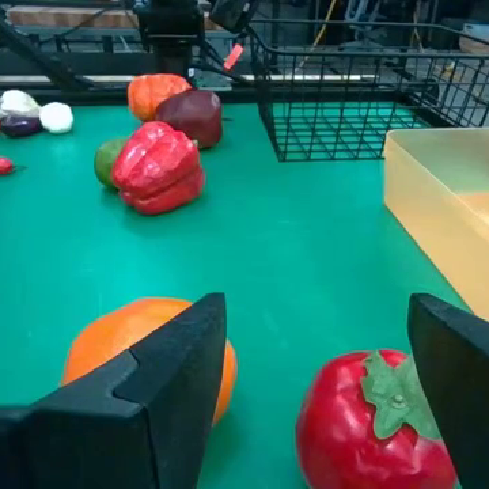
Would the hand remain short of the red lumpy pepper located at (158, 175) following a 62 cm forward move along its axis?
no
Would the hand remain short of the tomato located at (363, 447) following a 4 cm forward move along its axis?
no
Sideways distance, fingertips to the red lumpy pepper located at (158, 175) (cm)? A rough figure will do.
left: 12
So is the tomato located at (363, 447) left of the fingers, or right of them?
right
